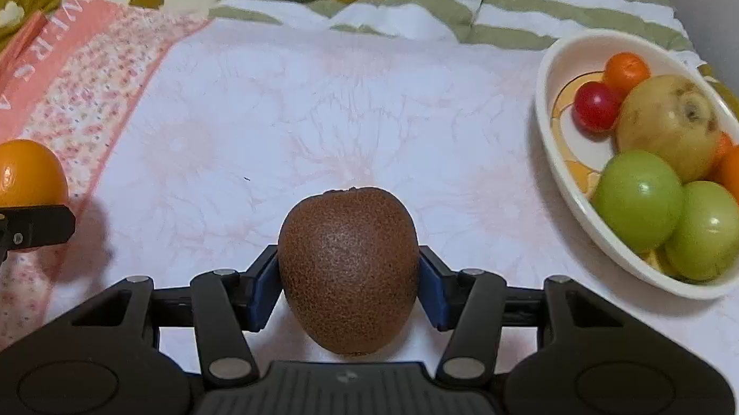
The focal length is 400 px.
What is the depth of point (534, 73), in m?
0.258
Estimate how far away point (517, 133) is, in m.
0.226
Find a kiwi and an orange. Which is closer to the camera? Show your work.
Kiwi: at (347, 246), depth ≈ 11.7 cm
Orange: at (21, 174), depth ≈ 13.9 cm
Comparison: 11.7 < 13.9
Closer to the camera: kiwi
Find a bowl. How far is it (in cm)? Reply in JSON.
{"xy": [575, 61], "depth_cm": 23.4}
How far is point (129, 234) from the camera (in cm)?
19.5
